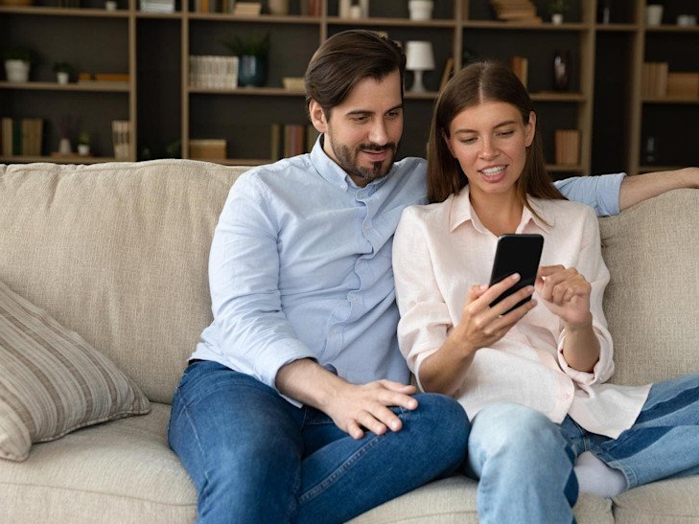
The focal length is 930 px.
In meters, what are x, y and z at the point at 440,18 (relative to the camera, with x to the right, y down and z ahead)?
(0.54, -1.44, 5.50)

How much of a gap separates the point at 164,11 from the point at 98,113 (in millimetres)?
750

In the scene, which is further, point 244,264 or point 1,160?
point 1,160

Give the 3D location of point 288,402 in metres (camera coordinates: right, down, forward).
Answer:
(-0.11, 0.25, 1.67)

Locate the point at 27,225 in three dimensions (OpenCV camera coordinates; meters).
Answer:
(-0.68, -0.08, 2.01)

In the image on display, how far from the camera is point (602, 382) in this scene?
6.00 ft

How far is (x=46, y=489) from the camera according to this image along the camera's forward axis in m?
1.53

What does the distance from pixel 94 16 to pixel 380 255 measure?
4037 millimetres

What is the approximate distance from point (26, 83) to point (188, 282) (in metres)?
3.59

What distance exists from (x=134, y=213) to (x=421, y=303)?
0.70m

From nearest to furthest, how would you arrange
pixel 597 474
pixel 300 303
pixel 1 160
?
pixel 597 474, pixel 300 303, pixel 1 160

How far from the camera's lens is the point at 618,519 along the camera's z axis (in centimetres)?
147

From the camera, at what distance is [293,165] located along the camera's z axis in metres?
1.95

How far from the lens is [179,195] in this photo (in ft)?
6.81

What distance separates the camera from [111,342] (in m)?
1.94

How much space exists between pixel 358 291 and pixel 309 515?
529mm

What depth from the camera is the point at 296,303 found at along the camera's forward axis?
183 centimetres

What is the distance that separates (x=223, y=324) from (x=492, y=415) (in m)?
0.54

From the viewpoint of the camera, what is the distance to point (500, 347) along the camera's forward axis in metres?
1.74

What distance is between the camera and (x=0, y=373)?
5.27 ft

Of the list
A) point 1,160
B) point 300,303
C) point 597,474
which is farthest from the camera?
point 1,160

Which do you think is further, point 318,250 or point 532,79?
point 532,79
